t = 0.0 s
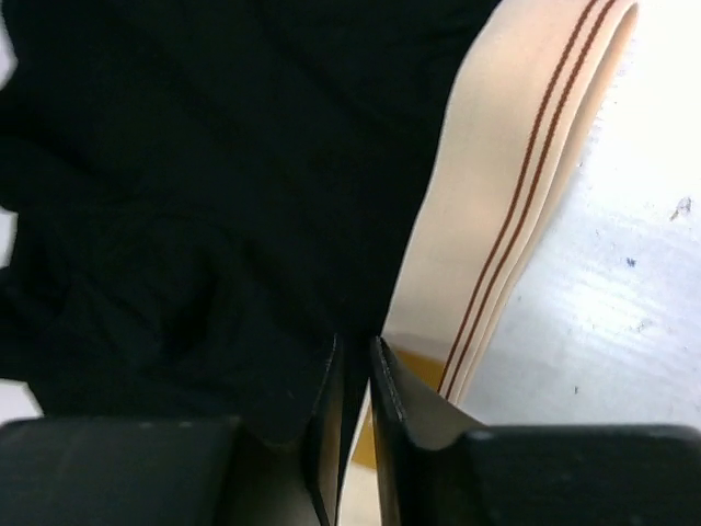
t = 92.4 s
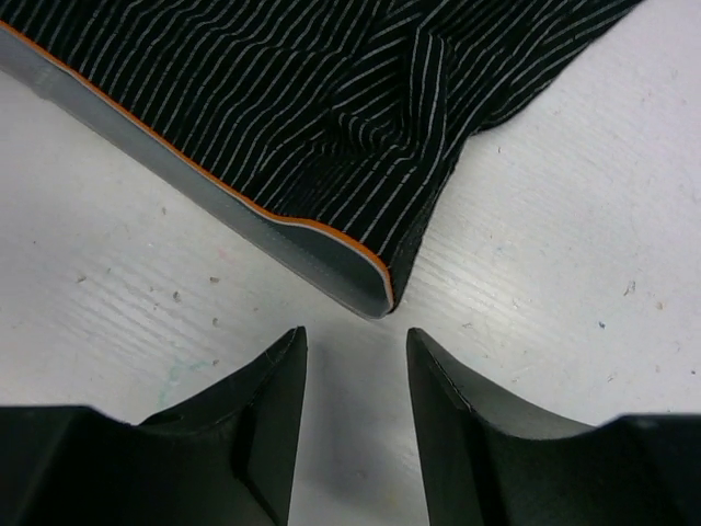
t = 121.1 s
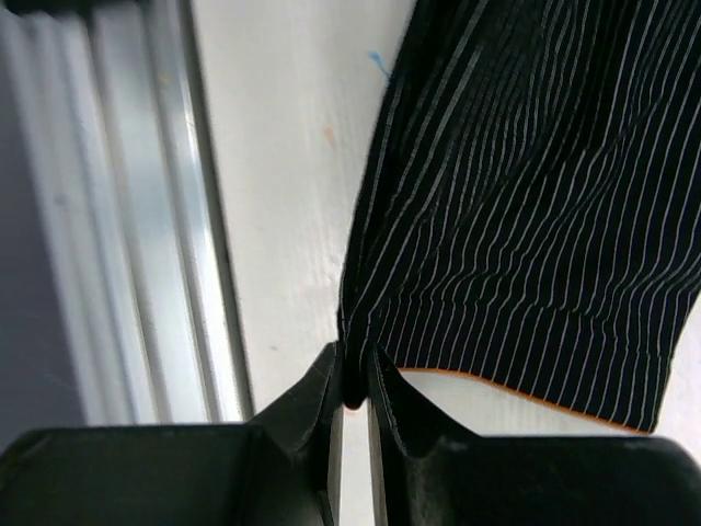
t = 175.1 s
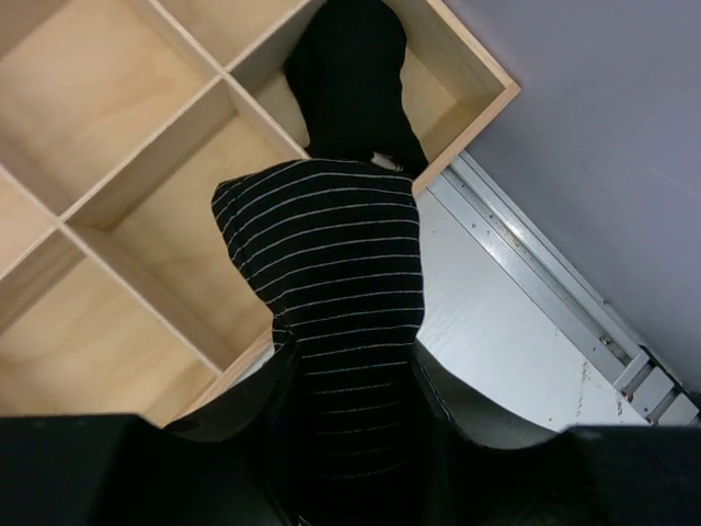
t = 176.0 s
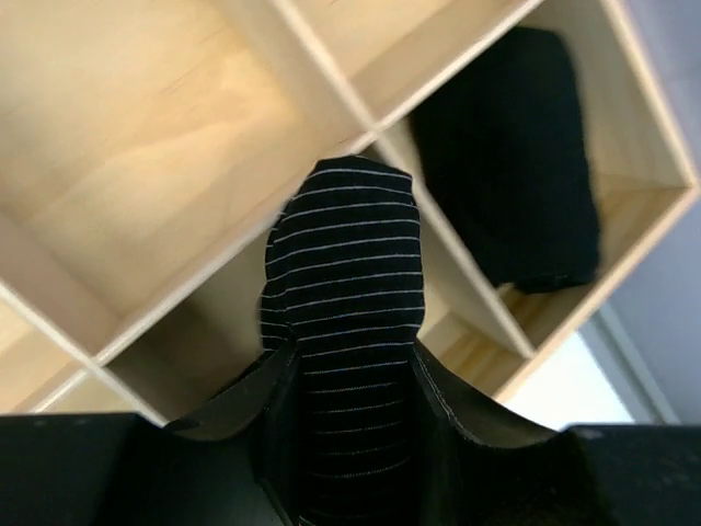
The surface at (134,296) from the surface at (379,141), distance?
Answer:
10.8 centimeters
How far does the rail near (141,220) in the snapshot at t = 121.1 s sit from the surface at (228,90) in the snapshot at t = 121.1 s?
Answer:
7.5 centimeters
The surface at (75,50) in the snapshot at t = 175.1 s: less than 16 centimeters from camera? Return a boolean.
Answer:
false
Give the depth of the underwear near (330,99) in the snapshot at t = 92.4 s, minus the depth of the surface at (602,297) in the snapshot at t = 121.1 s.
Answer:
-2.7 centimeters
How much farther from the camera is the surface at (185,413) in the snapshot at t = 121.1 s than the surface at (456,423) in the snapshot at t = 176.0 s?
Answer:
14.9 centimeters
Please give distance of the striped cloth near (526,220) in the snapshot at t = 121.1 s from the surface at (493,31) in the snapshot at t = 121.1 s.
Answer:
7.7 centimeters
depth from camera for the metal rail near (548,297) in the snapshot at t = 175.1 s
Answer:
30.7 centimeters
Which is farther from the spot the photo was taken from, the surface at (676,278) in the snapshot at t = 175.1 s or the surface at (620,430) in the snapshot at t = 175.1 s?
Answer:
the surface at (676,278) in the snapshot at t = 175.1 s
